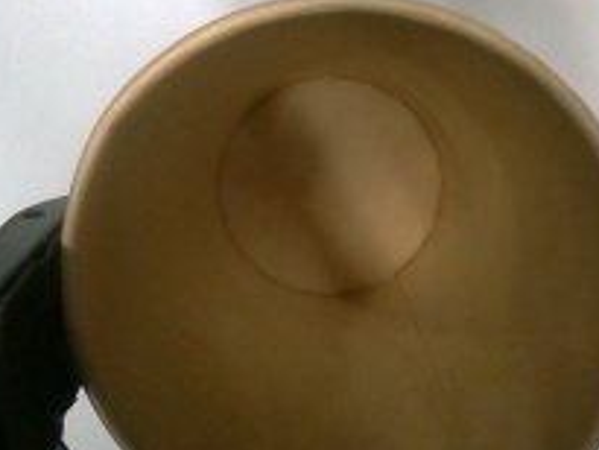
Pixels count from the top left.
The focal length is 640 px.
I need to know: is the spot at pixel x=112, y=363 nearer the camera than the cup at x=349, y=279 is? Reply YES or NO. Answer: YES
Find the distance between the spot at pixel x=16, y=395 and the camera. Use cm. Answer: Around 7.0 cm
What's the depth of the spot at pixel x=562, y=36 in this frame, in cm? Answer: Around 23.5 cm
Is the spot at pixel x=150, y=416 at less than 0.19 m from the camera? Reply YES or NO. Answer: YES
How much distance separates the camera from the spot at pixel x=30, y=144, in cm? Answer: Around 23.2 cm
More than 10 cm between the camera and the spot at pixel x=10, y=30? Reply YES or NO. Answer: YES
